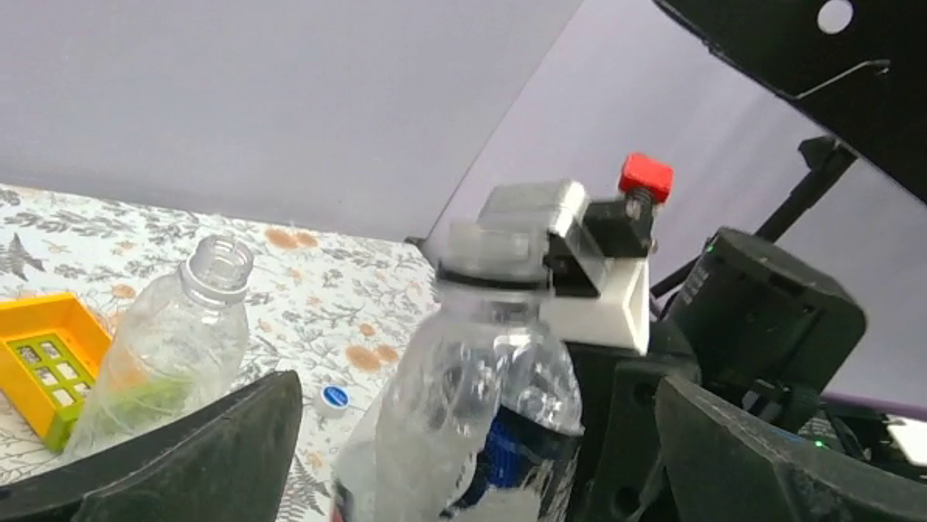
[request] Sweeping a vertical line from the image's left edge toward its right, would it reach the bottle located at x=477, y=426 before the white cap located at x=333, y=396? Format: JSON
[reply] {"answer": "no"}
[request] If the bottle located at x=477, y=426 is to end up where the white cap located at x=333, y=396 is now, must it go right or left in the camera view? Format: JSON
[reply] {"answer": "left"}
